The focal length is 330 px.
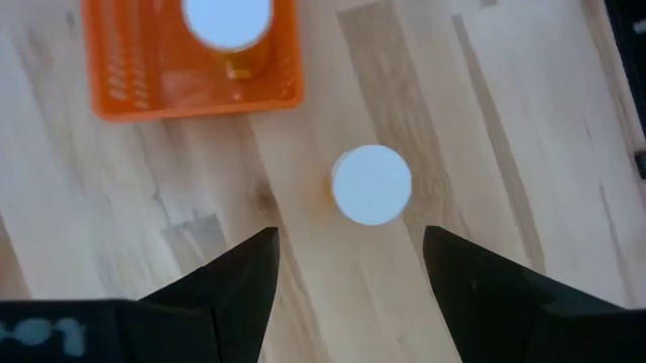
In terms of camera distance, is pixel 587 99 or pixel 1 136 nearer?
pixel 1 136

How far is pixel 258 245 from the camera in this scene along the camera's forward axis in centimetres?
8.9

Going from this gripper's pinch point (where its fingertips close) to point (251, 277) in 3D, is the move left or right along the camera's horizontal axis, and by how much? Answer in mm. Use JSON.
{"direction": "left", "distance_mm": 28}

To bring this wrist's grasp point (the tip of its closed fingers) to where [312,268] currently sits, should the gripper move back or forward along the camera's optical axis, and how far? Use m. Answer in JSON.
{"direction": "forward", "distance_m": 0.133}

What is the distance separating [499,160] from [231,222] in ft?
0.709

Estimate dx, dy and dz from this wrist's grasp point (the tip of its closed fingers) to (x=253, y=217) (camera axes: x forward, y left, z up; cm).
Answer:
(12.8, 6.2, -0.5)

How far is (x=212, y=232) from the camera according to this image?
0.765 ft

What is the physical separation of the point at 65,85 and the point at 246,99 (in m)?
0.122

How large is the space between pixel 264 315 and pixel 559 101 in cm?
30.2

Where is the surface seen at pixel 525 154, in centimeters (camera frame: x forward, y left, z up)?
(26.8, -16.5, 2.5)

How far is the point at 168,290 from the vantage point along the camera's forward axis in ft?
0.212

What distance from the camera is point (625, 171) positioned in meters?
0.281

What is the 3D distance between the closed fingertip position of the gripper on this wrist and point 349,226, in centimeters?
13.8

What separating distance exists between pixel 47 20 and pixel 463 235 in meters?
0.338

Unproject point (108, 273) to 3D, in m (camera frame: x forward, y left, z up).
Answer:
(0.223, 0.150, -0.062)

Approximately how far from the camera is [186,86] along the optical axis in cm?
23.1

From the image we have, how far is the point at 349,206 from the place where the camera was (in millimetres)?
179

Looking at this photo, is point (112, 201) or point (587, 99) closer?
point (112, 201)

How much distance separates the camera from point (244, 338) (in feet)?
0.245

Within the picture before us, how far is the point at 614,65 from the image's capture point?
0.281 m

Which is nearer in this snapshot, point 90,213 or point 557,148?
point 90,213

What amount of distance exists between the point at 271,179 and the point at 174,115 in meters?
0.084

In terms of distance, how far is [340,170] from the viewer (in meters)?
0.179

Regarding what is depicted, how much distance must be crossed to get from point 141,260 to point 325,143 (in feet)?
0.506

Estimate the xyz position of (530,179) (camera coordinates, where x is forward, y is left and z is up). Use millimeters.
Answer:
(268, -169, 4)
